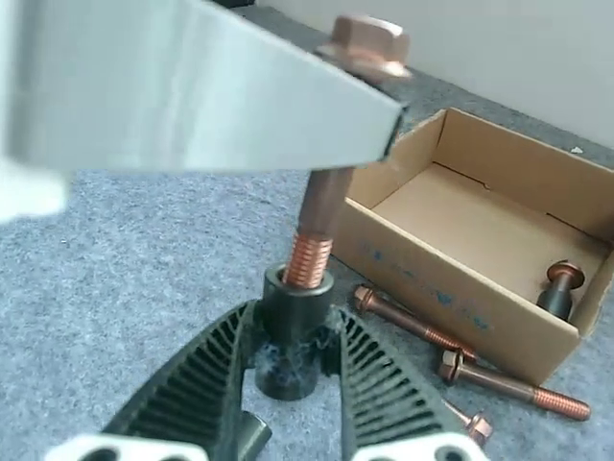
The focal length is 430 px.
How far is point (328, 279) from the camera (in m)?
0.113
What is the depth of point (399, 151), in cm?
31.7
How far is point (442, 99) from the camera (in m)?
0.494
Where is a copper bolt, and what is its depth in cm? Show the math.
Position in the image: (367, 302)
Edge pixels: (355, 296), (475, 355)
Size in the image = √((475 − 355)² + (355 − 296)²) = 134 px
True size ≈ 7.2 cm
Depth = focal length × true size / size in the image = 430 × 7.2 / 134 = 23.1 cm
